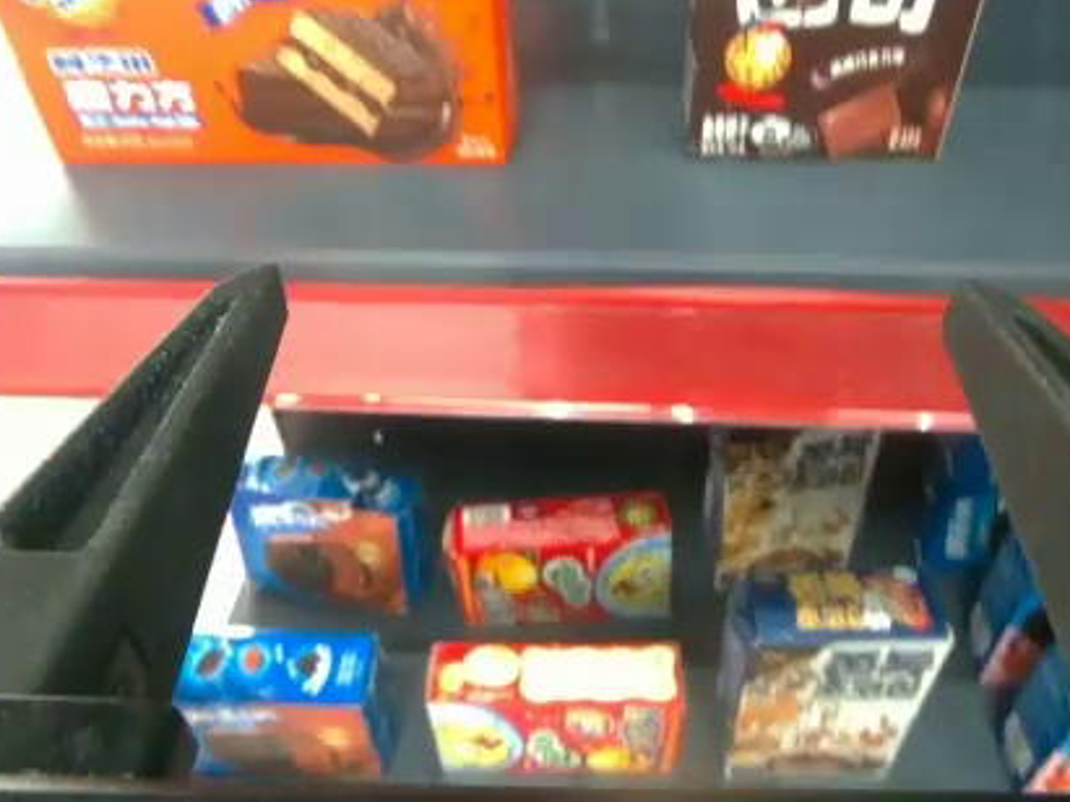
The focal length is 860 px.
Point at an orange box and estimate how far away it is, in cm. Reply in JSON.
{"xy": [253, 14], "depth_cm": 27.6}
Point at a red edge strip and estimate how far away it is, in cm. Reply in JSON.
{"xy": [670, 352], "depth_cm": 26.0}
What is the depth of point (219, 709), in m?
0.481
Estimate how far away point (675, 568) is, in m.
0.612
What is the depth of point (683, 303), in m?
0.255
